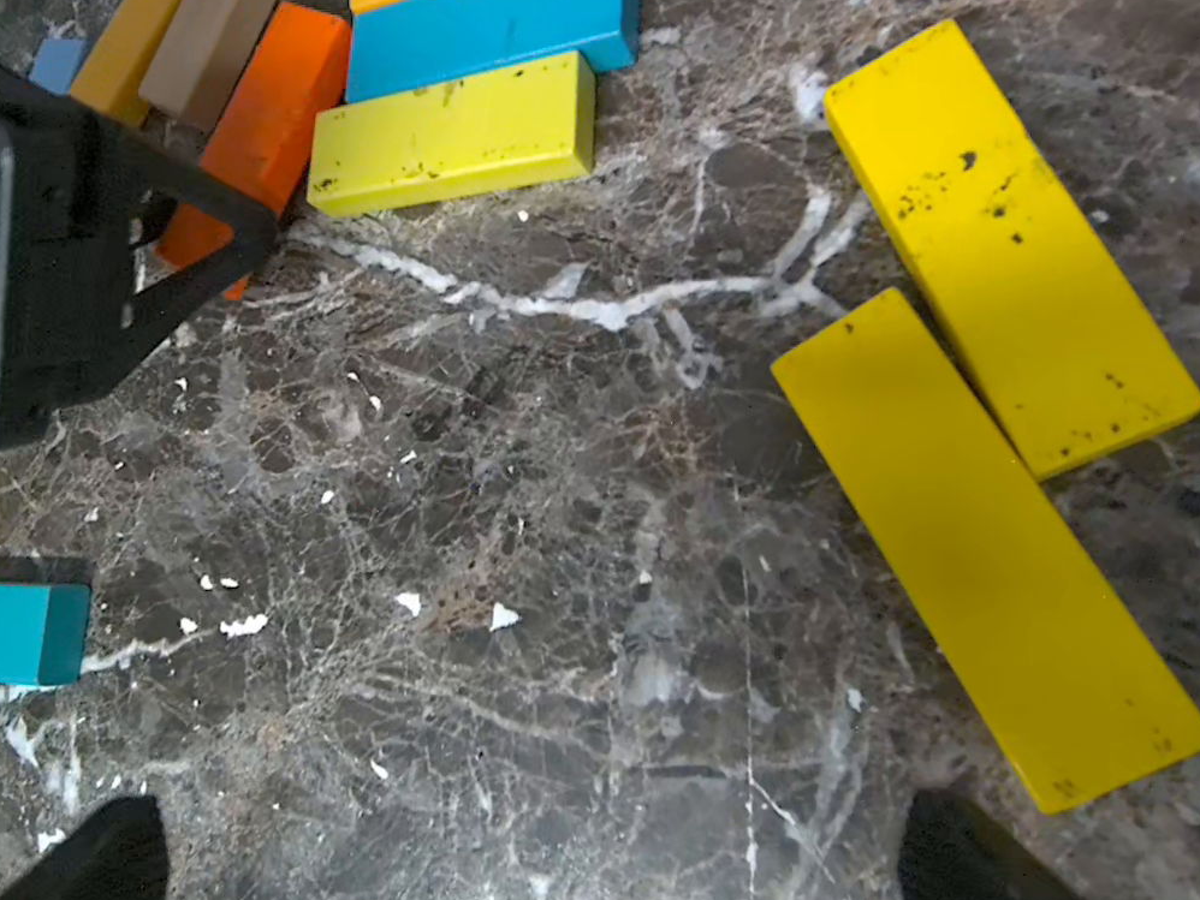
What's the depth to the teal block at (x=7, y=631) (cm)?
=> 26.3 cm.
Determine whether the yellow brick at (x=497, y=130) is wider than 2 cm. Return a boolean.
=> True
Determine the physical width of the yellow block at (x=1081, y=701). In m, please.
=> 0.030 m.
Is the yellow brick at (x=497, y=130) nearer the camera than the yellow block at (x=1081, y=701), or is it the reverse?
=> The yellow block.
